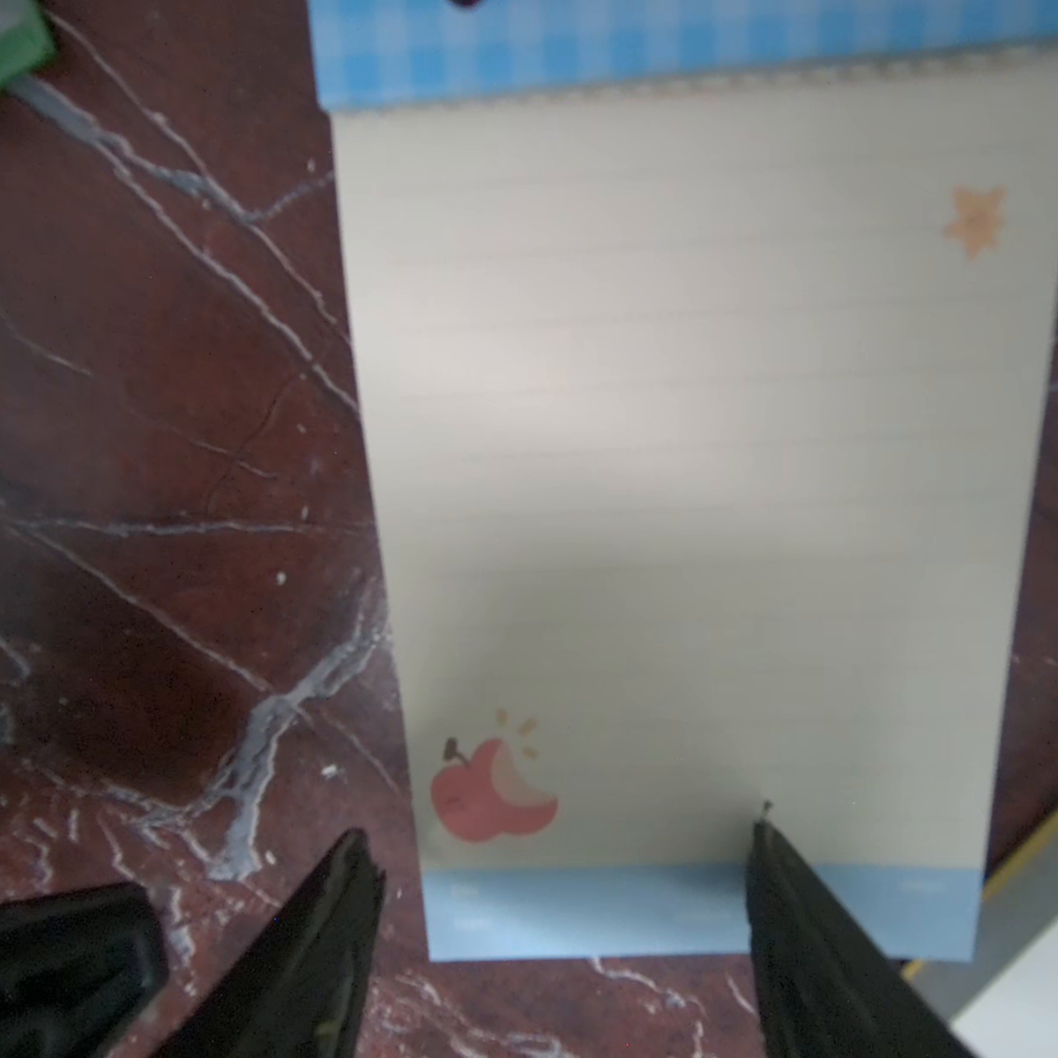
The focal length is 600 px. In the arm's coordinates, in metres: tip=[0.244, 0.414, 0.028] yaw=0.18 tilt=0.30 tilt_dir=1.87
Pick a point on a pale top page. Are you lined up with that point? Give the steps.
Pale top page: at (702, 376)
Spot straight below the gripper: (559, 844)
Offset right in the image ≈ 0.019 m
Offset up in the image ≈ 0.070 m
Image right, in the arm's axes = (cos(yaw), sin(yaw)) = (cos(0.18), sin(0.18)) = (0.984, 0.179)
Image up, in the arm's axes = (-sin(yaw), cos(yaw)) = (-0.179, 0.984)
Move = offset right × image right + offset up × image up = 0.019 × (0.984, 0.179) + 0.070 × (-0.179, 0.984) = (0.006, 0.072) m
Goal = tip + move = (0.244, 0.414) + (0.006, 0.072) = (0.250, 0.486) m
Distance to move = √(0.006² + 0.072²) = 0.072 m
Lined up (within 0.02 m)? 0.072 ≥ 0.02, so no
